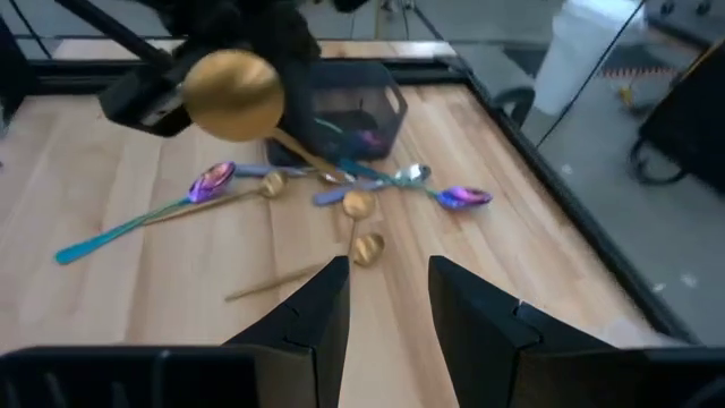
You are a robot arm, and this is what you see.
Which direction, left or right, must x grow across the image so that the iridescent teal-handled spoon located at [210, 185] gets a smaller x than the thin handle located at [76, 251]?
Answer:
left
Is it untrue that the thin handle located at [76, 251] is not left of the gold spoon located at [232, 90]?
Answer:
yes
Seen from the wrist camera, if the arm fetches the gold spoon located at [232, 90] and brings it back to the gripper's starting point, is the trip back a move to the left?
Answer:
no
